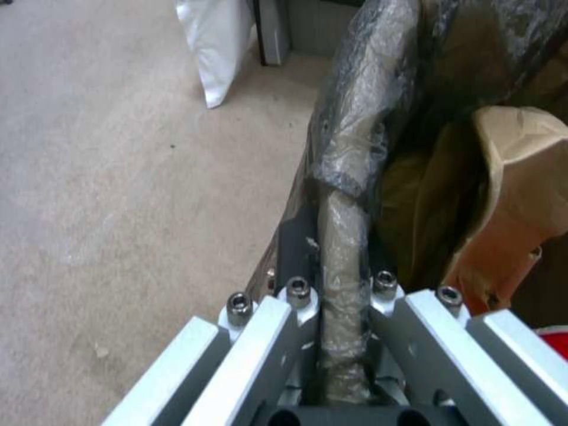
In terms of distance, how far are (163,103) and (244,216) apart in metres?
0.440

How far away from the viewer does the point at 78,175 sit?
746 millimetres

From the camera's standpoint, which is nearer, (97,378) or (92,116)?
(97,378)

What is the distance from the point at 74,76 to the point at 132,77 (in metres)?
0.232

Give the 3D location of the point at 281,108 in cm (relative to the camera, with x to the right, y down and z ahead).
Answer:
(-0.3, -21.7, 79.1)

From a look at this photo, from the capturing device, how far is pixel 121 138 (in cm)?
80.3

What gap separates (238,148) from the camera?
0.731 metres

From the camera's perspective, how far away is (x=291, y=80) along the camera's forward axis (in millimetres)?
855

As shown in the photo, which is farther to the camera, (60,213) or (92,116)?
(92,116)

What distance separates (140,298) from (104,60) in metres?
0.805

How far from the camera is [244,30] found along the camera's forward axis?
0.793 m

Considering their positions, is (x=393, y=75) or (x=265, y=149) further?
(x=265, y=149)

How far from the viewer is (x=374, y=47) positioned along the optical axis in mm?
139

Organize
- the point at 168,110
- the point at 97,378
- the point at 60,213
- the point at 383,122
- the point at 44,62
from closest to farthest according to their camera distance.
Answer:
the point at 383,122, the point at 97,378, the point at 60,213, the point at 168,110, the point at 44,62

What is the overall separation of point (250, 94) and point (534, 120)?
2.526ft

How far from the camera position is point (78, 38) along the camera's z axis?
114.3cm

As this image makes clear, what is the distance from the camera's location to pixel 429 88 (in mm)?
162

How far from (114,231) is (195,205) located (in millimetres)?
184

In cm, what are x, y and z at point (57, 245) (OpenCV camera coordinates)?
(-50.0, 5.3, 63.9)

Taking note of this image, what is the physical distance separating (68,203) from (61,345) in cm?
28.6

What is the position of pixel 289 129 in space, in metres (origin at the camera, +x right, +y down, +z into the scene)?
(0.019, -0.164, 0.745)

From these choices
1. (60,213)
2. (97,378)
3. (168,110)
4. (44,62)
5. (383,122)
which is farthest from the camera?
(44,62)

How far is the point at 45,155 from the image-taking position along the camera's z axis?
0.798 meters
